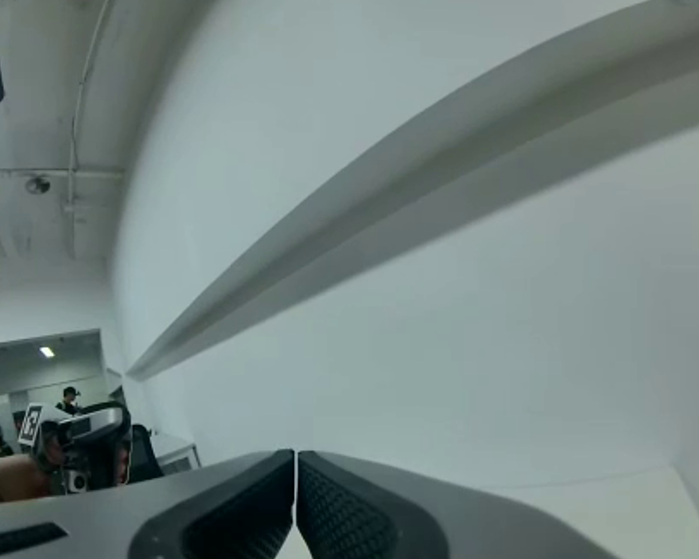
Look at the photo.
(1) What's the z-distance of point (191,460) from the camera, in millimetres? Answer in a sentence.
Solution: The distance between the lens and point (191,460) is 1267 mm.
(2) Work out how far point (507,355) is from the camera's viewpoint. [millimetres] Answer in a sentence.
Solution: The distance from the camera to point (507,355) is 459 mm.
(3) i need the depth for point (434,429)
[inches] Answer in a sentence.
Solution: Point (434,429) sits 20.7 in from the camera.
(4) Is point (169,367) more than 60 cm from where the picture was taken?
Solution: Yes.
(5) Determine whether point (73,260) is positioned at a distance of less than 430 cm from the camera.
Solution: Yes.
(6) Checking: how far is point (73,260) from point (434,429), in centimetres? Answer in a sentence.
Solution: The distance of point (73,260) from point (434,429) is about 401.8 cm.
